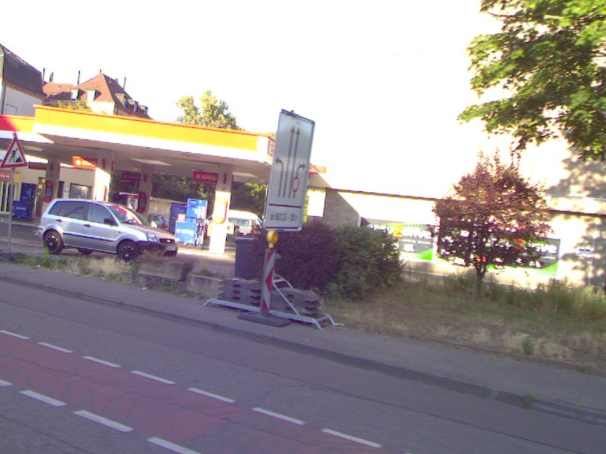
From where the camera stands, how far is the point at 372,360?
354 inches

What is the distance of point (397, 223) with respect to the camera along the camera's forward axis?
31501 mm

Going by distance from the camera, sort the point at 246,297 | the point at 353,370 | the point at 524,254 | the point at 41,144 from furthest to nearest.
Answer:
1. the point at 41,144
2. the point at 524,254
3. the point at 246,297
4. the point at 353,370

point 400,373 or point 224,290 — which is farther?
point 224,290

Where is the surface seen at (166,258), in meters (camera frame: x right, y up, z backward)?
(-2.97, -0.65, -13.47)

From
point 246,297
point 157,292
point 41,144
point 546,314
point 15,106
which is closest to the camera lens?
point 246,297

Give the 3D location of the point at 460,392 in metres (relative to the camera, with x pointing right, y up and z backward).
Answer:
(1.95, -2.01, -8.38)

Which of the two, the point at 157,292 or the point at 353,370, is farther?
the point at 157,292

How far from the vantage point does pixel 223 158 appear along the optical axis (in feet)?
74.0

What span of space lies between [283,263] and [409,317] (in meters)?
2.56

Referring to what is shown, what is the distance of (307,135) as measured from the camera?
39.0ft

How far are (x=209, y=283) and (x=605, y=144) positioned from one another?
31.5 feet

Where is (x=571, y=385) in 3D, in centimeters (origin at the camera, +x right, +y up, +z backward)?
(352, -205, -911)

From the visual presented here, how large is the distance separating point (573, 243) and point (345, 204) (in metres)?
10.0

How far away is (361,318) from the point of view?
1166 centimetres

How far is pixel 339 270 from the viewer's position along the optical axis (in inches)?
572

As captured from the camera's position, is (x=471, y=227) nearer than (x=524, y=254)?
Yes

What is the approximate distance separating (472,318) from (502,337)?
1.99 m

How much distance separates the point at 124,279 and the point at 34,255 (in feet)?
12.8

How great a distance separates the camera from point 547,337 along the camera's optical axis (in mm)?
11845

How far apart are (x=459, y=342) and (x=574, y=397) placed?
2418 millimetres

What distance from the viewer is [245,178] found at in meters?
30.4

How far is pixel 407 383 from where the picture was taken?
27.8ft
